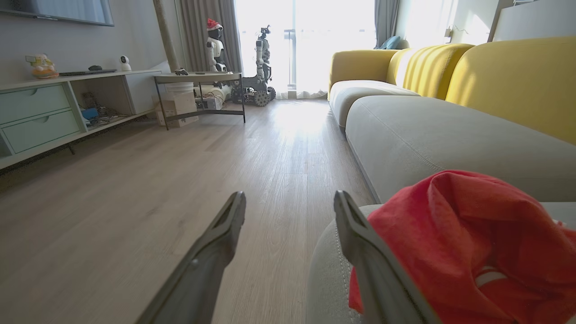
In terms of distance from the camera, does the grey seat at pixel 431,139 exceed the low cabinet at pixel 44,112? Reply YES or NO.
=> NO
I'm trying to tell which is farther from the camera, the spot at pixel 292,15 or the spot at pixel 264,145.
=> the spot at pixel 292,15
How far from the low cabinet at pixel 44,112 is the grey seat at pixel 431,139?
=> about 192 cm
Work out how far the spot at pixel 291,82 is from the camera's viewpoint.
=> about 376 cm
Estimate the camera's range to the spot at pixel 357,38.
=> about 344 cm
